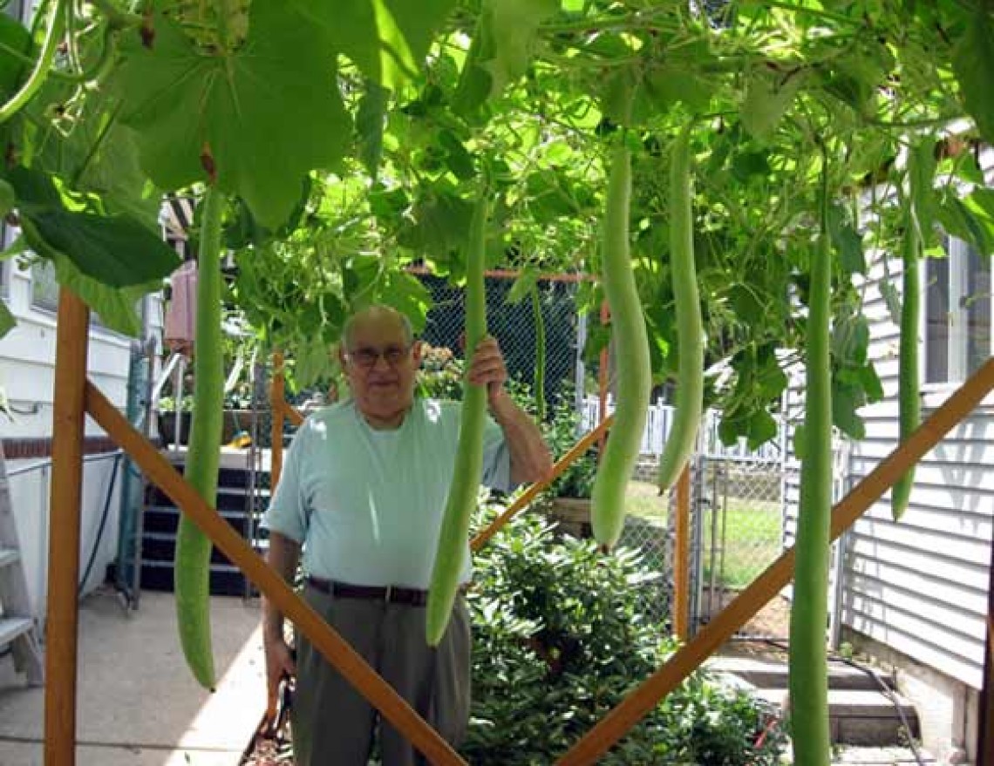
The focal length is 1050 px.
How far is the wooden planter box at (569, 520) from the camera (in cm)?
670.3
